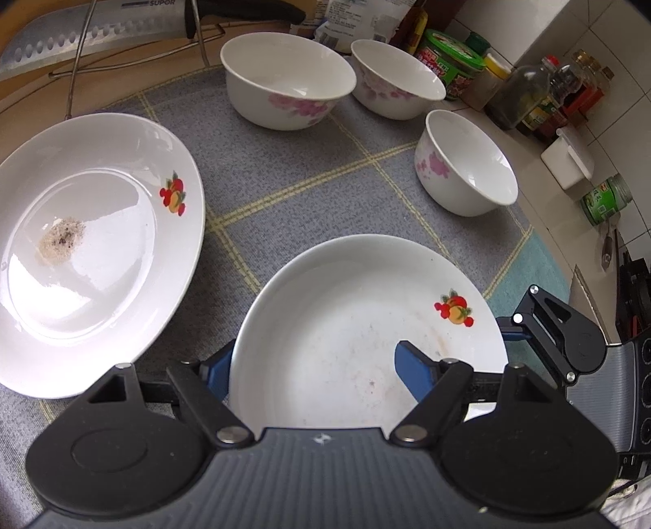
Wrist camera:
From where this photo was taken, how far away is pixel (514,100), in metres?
Around 0.367 metres
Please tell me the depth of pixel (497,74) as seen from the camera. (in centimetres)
Around 34.1 centimetres
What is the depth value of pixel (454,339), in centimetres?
Around 18.8 centimetres
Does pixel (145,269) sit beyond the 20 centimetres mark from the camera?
No
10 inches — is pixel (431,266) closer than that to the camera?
Yes
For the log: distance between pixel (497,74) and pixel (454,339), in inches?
Around 17.0 inches
